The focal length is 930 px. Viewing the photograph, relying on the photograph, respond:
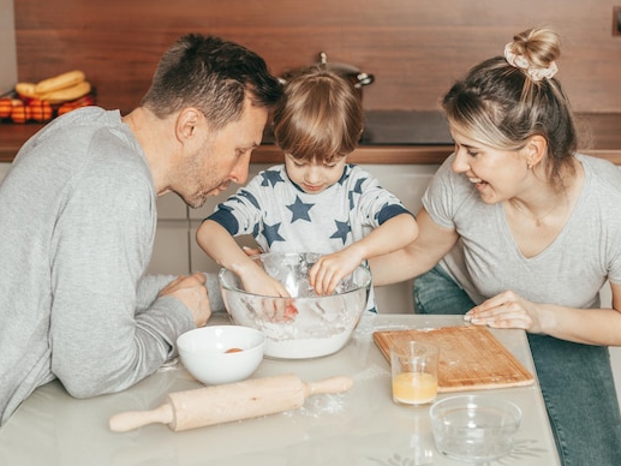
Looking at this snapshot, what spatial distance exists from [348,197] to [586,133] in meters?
0.94

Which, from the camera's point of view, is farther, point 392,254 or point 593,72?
point 593,72

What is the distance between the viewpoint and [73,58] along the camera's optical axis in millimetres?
3185

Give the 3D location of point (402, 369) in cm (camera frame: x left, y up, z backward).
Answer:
(-13, -19, -134)

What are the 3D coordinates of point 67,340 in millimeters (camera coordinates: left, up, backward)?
(335, -148, -1282)

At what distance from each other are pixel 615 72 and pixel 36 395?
2352 mm

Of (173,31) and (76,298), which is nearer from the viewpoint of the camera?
(76,298)

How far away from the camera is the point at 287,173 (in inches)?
82.6

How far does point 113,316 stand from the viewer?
1.28 meters

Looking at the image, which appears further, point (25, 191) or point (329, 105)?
point (329, 105)

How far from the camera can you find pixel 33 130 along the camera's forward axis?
2846mm

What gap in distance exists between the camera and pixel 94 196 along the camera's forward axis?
50.7 inches

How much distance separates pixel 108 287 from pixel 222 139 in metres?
0.41

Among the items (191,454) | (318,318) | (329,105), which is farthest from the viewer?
(329,105)

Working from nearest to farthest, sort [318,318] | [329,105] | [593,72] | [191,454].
[191,454] → [318,318] → [329,105] → [593,72]

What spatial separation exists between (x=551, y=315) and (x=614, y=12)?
5.11 feet

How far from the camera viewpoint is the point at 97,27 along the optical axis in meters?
3.15

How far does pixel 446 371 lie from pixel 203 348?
37 centimetres

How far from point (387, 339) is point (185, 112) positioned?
50 cm

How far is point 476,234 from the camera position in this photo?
2097 millimetres

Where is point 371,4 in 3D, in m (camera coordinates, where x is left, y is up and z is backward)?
(-0.20, 0.75, -3.07)

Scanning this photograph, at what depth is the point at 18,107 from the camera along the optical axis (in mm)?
2964

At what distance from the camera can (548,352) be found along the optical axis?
2.06 metres
